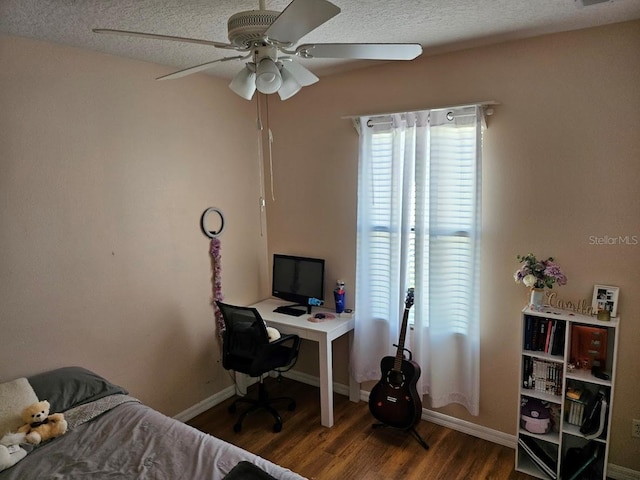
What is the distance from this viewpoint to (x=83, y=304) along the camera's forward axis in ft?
8.74

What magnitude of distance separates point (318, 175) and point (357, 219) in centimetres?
53

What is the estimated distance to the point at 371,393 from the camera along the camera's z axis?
311 centimetres

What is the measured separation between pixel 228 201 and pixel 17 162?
151 centimetres

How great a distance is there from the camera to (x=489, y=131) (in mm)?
2742

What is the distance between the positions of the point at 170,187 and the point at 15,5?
4.58 feet

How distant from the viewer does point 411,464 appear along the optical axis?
2746mm

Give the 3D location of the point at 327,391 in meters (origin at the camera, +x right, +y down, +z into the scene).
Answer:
(0.05, 1.10, 3.15)

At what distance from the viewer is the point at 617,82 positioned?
7.66 feet

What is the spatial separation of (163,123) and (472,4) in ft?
6.86

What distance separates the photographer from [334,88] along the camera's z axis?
3.36 m

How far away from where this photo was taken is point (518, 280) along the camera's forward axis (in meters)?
2.61

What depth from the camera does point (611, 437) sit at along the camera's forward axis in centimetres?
256

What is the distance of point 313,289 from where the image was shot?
352 centimetres

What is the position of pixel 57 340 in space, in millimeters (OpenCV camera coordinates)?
(-1543, 591, 2557)

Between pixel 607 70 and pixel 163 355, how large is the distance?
3.30 metres

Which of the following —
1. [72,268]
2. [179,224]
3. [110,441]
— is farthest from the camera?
[179,224]

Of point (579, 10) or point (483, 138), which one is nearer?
point (579, 10)

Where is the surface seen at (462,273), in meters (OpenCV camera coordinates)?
(0.95, 0.22, 2.89)

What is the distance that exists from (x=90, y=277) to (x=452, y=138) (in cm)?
245

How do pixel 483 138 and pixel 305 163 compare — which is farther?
pixel 305 163

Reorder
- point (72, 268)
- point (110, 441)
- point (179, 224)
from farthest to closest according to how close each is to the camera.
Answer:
point (179, 224)
point (72, 268)
point (110, 441)

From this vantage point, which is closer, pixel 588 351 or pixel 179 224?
pixel 588 351
